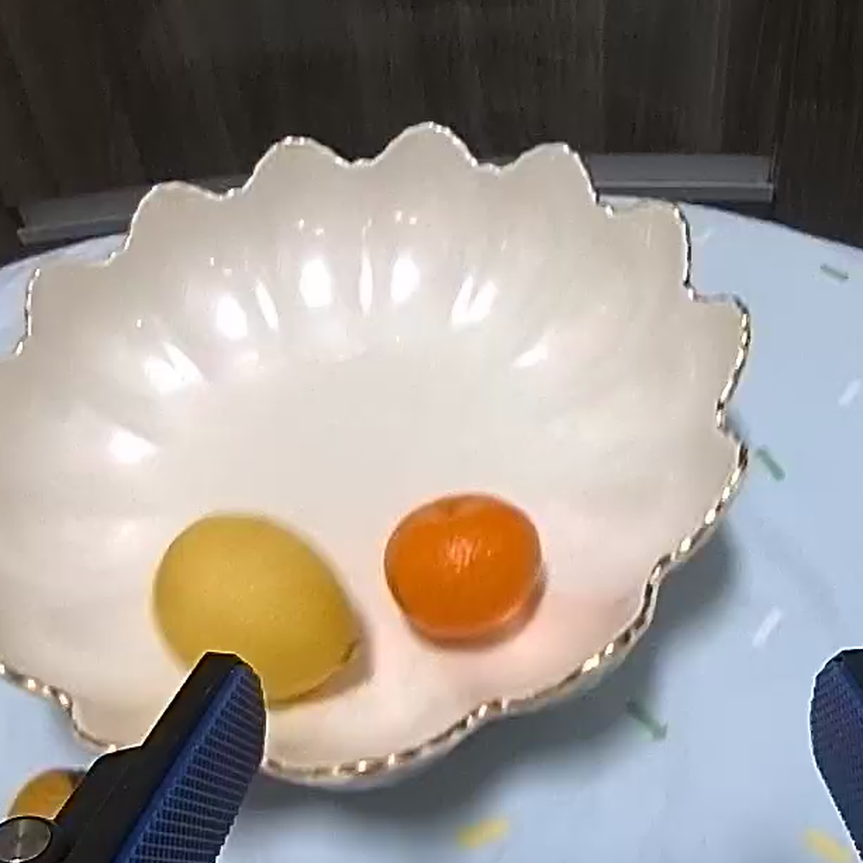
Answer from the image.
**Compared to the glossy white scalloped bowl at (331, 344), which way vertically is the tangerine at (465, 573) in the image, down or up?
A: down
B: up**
A

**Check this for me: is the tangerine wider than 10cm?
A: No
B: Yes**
A

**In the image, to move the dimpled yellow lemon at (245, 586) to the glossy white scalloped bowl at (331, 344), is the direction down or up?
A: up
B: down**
A

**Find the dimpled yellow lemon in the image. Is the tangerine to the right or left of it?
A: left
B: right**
B

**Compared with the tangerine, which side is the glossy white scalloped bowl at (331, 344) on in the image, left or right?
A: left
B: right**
A

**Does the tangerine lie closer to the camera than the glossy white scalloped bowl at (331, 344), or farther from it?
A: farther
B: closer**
B

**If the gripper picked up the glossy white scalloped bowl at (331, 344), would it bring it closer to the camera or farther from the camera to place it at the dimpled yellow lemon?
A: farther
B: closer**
B

